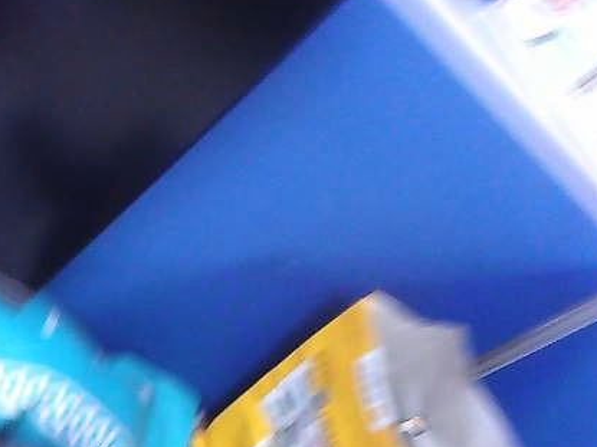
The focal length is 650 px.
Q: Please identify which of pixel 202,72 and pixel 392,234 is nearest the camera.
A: pixel 202,72
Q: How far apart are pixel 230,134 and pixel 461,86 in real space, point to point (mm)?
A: roughly 151mm
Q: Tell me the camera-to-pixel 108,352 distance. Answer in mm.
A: roughly 595mm
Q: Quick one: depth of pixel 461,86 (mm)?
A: roughly 424mm
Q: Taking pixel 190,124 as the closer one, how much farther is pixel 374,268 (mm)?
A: roughly 214mm
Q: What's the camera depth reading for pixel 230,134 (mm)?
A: roughly 447mm
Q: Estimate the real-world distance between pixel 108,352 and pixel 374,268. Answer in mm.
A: roughly 262mm
